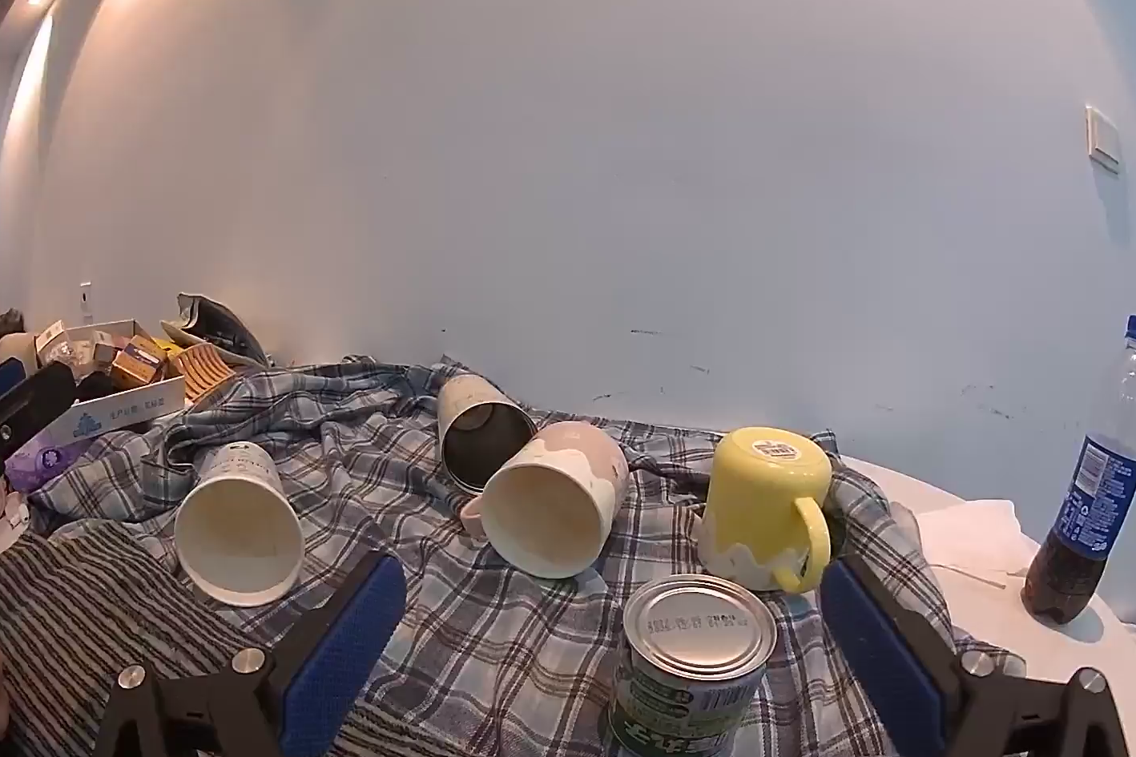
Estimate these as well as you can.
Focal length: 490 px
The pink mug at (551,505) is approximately 0.08 metres in width.
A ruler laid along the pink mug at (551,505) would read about 0.11 metres.
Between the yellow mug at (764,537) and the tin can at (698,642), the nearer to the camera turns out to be the tin can.
